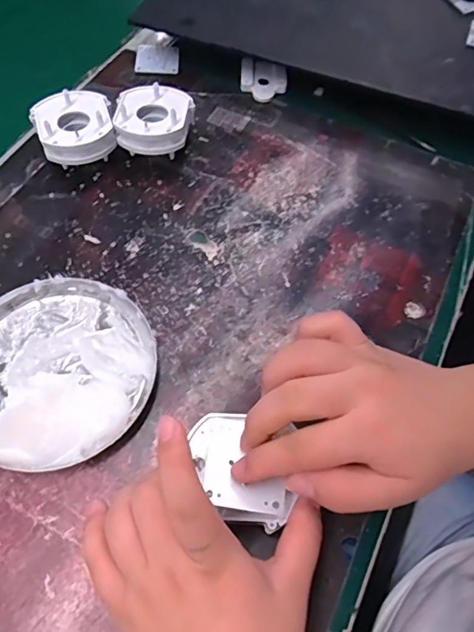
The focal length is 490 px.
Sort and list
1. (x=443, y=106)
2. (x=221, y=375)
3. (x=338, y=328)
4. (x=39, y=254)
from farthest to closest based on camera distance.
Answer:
(x=443, y=106) → (x=39, y=254) → (x=221, y=375) → (x=338, y=328)

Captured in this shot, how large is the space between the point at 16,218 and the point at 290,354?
0.261m

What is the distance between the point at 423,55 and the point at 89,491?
458 millimetres

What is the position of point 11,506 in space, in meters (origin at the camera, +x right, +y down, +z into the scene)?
(-0.130, 0.110, 0.281)

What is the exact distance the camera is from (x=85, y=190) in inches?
15.64

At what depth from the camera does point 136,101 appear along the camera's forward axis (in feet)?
1.339

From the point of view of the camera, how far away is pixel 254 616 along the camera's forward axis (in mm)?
212

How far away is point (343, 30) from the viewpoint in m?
0.461

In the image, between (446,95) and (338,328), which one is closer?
(338,328)

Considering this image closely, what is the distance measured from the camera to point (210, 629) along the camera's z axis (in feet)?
0.676

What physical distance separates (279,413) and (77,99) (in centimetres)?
32.3

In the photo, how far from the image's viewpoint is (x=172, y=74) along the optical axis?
47.3 cm

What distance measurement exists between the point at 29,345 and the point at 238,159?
231mm

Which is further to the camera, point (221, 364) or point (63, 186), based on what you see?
point (63, 186)

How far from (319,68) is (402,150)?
0.341 ft

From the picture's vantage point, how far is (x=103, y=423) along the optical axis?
290 millimetres

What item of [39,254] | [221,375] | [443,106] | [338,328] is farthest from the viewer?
[443,106]

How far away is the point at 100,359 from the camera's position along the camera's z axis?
32.1cm

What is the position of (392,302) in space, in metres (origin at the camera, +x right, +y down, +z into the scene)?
(0.114, -0.010, 0.356)

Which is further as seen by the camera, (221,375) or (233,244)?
(233,244)

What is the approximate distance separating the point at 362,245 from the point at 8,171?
299mm

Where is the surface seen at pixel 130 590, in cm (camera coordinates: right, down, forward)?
(-4.9, 12.6, 22.4)

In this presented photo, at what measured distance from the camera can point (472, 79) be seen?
429 mm
